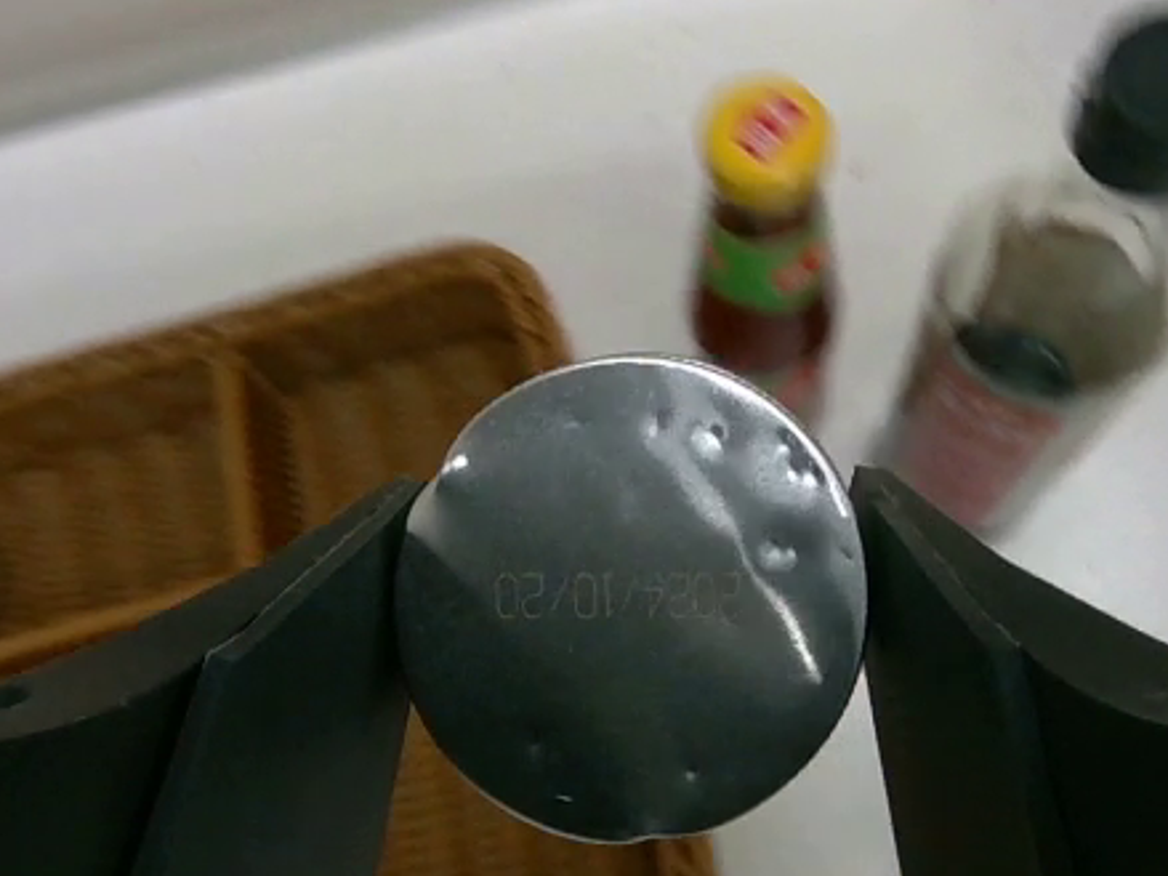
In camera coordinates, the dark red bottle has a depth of 11 in.
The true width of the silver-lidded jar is 2 in.
